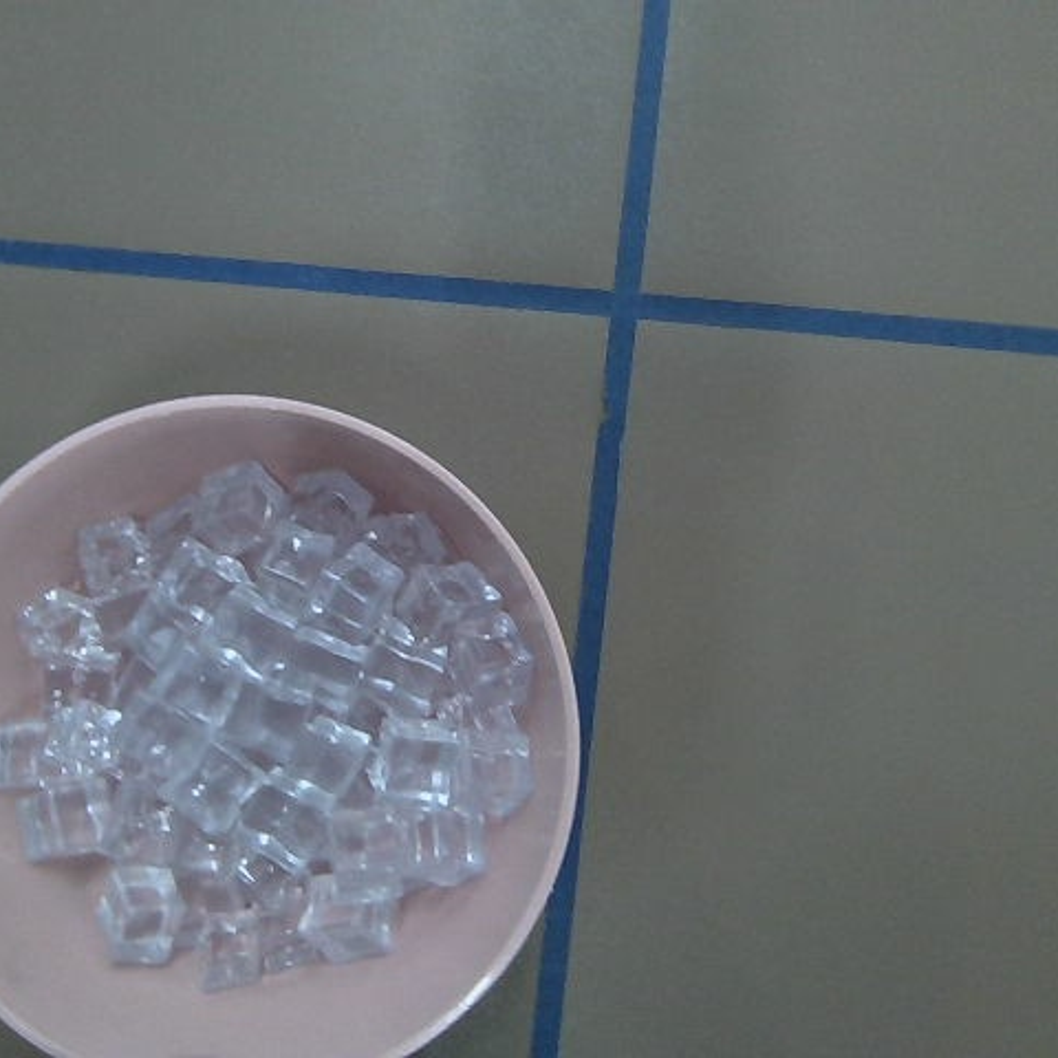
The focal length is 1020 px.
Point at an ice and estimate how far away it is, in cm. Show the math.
Location: (142, 909)
Opposite edges: (139, 867), (139, 962)
Apparent size = 962 − 867 = 95 px
Physical size ≈ 3.0 cm
Depth = focal length × physical size / apparent size = 1020 × 3.0 / 95 = 32.2 cm
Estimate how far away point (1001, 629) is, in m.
0.372
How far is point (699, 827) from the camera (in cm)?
37.5
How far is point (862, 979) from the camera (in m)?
0.368
